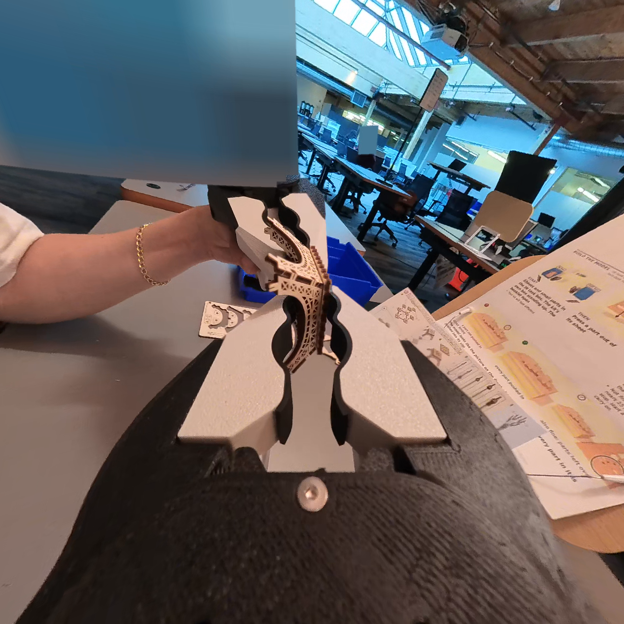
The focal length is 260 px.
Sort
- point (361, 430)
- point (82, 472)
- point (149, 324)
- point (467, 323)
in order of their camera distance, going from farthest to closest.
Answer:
point (467, 323), point (149, 324), point (82, 472), point (361, 430)

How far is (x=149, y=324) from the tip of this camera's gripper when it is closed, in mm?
346

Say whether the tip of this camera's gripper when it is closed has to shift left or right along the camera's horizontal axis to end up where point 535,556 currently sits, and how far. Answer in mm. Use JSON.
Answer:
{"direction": "right", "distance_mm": 39}

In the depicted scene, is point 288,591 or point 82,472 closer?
point 288,591

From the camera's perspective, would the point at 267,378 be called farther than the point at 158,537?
Yes

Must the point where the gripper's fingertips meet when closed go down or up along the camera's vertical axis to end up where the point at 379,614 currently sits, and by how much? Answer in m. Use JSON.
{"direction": "down", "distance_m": 0.057}

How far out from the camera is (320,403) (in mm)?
396

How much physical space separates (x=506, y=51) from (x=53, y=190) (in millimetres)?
7047

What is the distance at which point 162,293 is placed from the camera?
1.480 feet

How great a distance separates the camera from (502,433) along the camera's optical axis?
28.5 centimetres

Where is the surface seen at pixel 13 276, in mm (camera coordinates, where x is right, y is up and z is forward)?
(-304, 37, 266)

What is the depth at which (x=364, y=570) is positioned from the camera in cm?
4.1

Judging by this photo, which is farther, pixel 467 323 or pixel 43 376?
pixel 467 323

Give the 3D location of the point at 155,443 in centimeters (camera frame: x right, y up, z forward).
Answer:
(-3.7, -3.1, 6.2)

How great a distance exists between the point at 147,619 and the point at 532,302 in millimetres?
500

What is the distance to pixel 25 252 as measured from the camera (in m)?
0.27

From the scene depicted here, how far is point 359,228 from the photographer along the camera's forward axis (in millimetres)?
4032

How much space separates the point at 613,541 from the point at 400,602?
369mm

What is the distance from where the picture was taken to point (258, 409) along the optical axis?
0.07m

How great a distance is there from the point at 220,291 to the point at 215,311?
2.62 inches

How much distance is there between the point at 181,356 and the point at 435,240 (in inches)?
87.34

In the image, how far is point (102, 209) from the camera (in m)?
1.99

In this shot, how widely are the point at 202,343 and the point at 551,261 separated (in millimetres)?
551

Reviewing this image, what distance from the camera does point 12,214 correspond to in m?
0.26

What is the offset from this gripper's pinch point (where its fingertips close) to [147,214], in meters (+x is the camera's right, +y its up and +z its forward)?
(-0.403, 0.226, 0.490)

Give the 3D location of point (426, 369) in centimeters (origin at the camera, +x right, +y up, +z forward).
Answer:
(3.6, -1.8, 8.2)

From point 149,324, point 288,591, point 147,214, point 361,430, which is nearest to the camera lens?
point 288,591
